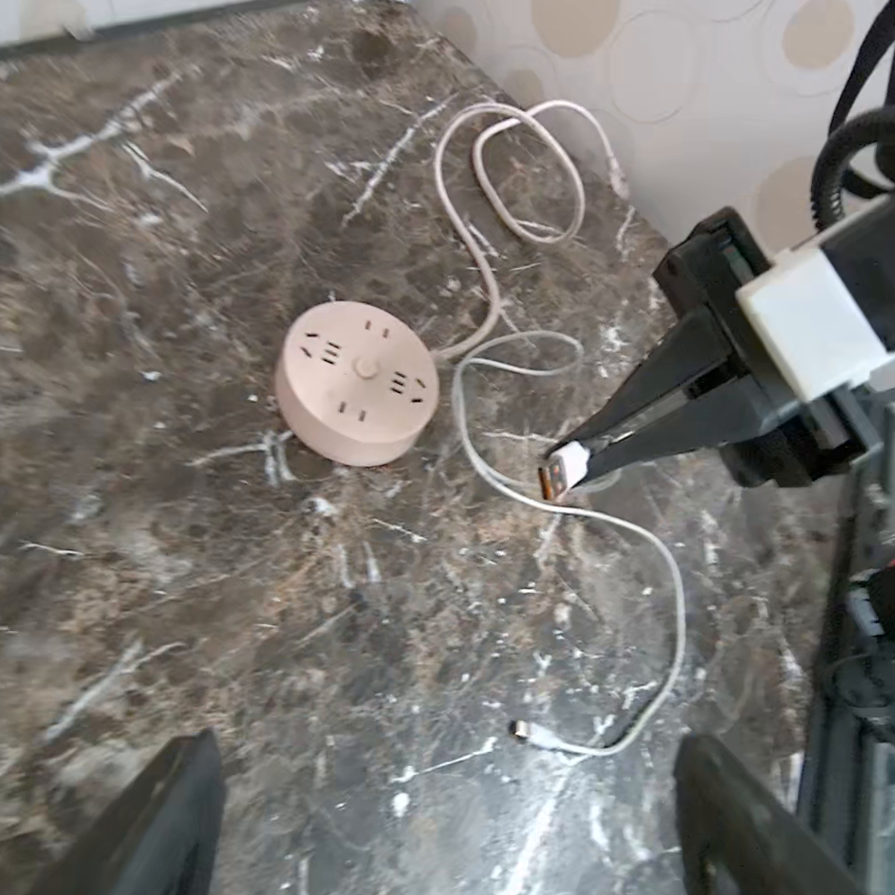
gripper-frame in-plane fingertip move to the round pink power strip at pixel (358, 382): Left 5.3 centimetres / down 6.1 centimetres.
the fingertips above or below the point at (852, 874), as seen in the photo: Above.
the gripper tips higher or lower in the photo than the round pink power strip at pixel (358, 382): Lower.
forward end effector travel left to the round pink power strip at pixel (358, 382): 27.9 centimetres.
